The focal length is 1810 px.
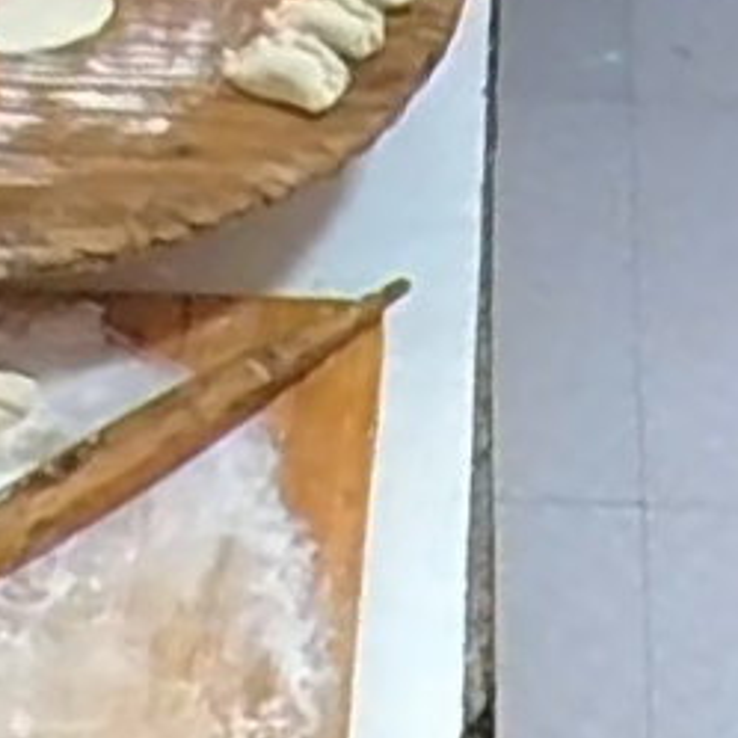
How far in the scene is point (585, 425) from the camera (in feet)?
5.88

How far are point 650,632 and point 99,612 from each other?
94.9cm

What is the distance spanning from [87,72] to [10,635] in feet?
0.89

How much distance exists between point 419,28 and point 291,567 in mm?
269

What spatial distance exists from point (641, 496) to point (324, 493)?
0.97 m

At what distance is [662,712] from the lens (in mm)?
1558

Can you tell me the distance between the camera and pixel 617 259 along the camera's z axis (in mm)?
1988

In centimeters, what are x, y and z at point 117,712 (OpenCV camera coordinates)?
(-10.2, 13.9, 72.3)

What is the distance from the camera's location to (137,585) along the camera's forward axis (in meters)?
0.76

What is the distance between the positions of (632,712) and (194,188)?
2.978 ft

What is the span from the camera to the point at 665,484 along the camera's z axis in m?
1.74

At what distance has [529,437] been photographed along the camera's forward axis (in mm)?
1770

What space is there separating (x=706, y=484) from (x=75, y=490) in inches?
42.04

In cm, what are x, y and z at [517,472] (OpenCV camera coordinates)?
(14.3, 10.1, 174.5)

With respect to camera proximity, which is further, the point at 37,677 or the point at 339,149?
the point at 339,149

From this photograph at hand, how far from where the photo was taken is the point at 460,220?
957 mm

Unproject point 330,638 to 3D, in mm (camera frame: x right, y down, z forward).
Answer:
(-16, 112, 745)

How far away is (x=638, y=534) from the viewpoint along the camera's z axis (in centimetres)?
169.6

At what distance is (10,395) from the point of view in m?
0.83
